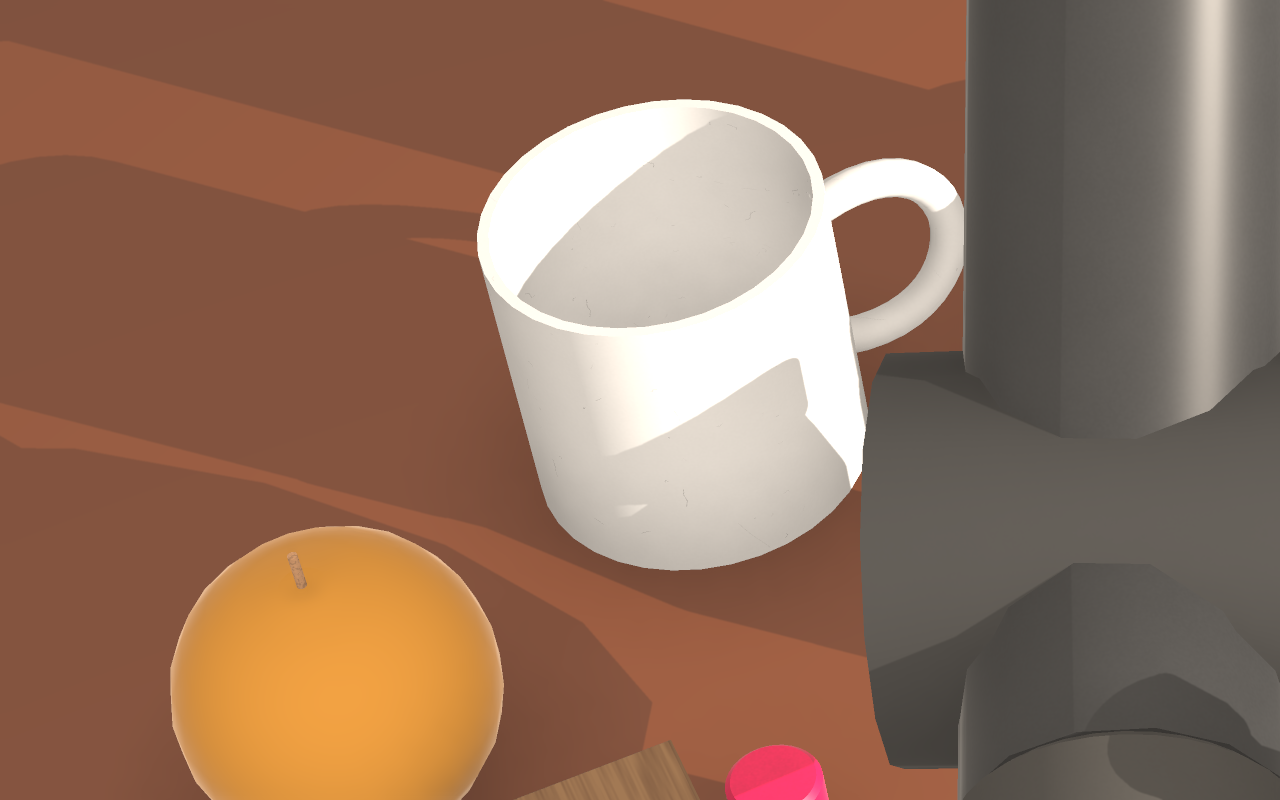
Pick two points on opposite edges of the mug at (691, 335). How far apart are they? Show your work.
Physical size ≈ 12.1 cm
Edge pixels: (621, 561), (761, 114)
Size in the image = sqrt((761 - 621)^2 + (561 - 114)^2) = 468 px
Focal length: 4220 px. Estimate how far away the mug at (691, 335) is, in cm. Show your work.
Depth = focal length * physical size / size in the image = 4220 * 12.1 / 468 = 109.1 cm
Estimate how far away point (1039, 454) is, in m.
0.860
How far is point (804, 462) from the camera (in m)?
1.076
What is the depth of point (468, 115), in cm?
123.7
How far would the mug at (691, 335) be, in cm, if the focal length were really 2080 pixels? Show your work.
Depth = focal length * physical size / size in the image = 2080 * 12.1 / 468 = 53.8 cm
